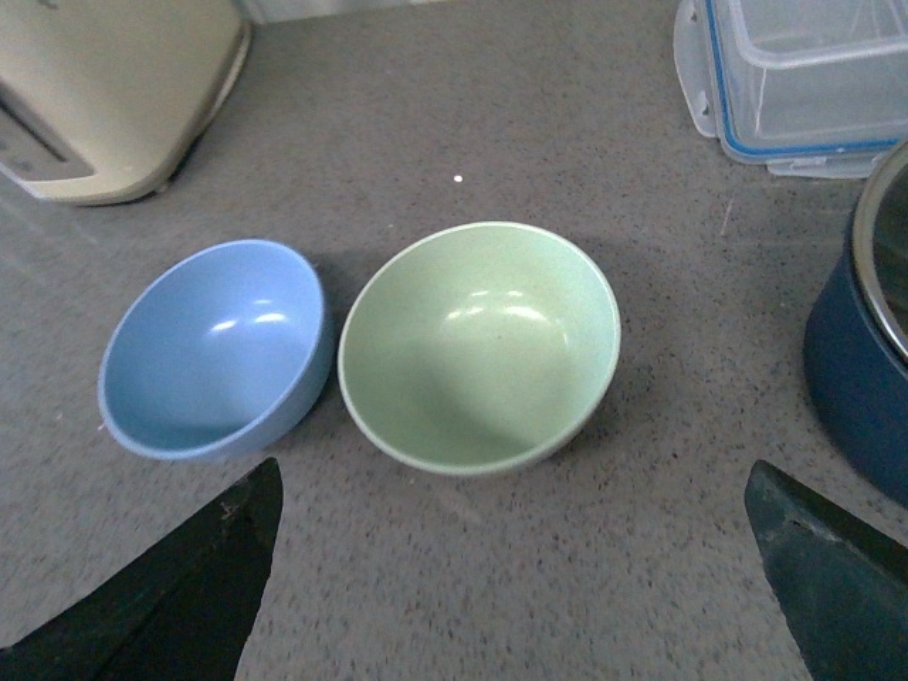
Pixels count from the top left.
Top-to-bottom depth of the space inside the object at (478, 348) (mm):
54
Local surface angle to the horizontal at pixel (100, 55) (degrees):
89
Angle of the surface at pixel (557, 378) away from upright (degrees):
84
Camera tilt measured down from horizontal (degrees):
56
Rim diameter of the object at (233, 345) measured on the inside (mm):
124
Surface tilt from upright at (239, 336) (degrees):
71
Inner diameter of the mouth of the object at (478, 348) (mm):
123
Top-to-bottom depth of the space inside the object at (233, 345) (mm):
54
